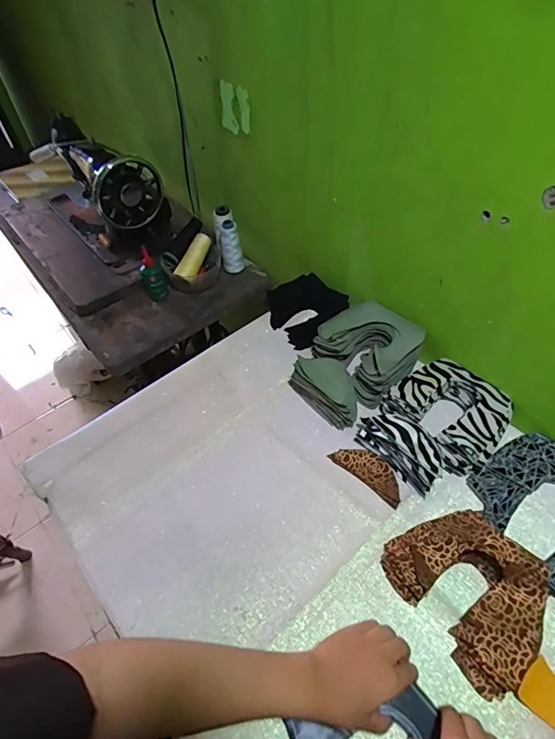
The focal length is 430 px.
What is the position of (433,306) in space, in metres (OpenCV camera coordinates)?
(0.242, -0.098, 0.659)

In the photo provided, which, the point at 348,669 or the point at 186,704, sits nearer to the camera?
the point at 186,704

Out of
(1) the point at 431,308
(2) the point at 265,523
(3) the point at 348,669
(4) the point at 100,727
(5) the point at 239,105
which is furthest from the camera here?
(5) the point at 239,105

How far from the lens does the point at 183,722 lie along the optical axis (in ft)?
1.140

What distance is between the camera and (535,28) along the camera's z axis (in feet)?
1.330

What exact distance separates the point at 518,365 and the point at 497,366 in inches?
1.20

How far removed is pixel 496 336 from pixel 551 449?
176 mm

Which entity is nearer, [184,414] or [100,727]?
[100,727]

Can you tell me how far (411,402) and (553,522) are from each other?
238mm

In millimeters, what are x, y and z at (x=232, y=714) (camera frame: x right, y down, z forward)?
(-38, 294, 363)

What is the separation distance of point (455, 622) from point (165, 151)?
1.196m

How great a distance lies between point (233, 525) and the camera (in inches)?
23.45

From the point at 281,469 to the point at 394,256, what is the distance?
1.251ft

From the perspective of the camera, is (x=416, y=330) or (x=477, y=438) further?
(x=416, y=330)

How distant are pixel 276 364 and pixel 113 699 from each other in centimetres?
52.0

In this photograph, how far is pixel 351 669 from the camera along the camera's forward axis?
40.5 centimetres

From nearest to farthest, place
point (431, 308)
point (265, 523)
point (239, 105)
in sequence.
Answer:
point (265, 523) < point (431, 308) < point (239, 105)

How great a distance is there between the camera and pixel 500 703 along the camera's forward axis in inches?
17.75

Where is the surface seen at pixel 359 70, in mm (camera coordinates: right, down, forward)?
(109, -395, 562)

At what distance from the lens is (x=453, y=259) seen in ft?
1.952

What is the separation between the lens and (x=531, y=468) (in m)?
0.590

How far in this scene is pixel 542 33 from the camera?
403mm

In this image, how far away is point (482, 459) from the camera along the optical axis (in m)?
0.598
